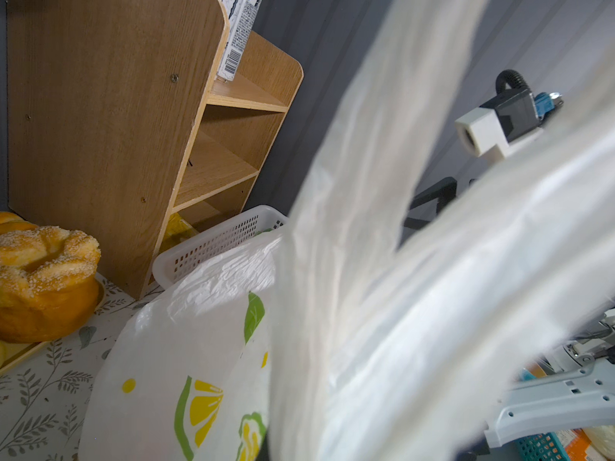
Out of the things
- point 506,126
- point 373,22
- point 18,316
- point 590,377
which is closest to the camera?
point 506,126

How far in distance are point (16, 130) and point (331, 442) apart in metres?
0.533

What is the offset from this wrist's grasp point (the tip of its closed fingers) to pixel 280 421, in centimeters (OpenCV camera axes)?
(-0.2, -0.5, -2.7)

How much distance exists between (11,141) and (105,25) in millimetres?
243

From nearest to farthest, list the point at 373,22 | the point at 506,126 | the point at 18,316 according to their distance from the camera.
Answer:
the point at 506,126
the point at 18,316
the point at 373,22

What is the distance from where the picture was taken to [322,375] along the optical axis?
83 millimetres

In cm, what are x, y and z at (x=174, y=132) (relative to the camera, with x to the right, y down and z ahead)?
(-15.5, -10.7, 29.5)

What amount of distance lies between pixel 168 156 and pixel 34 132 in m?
0.216

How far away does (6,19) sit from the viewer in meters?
0.295

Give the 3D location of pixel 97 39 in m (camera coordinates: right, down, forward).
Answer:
(-0.236, -0.200, 0.279)

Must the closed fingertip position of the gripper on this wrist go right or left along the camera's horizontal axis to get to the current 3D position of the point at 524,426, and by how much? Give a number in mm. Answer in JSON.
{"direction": "right", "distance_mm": 305}

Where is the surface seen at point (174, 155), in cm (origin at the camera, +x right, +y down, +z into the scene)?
(-16.1, -8.5, 30.5)

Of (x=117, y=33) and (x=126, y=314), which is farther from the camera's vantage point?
(x=126, y=314)

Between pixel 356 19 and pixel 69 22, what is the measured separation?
0.468 meters

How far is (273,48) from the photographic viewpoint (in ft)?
1.714

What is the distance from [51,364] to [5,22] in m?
0.389

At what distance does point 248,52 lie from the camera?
0.534 metres

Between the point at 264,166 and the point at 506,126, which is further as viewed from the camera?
the point at 264,166

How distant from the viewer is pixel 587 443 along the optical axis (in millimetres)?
578

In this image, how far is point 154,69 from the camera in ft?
0.904

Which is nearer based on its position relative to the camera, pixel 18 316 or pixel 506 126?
pixel 506 126

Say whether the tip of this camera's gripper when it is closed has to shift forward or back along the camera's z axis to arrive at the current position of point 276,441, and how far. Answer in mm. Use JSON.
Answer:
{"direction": "back", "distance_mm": 33}

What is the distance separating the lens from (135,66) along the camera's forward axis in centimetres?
27.9

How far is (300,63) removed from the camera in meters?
0.567

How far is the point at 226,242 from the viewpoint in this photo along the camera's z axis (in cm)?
51.0

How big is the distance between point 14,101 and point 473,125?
0.547 meters

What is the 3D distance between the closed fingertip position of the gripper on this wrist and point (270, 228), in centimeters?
55.1
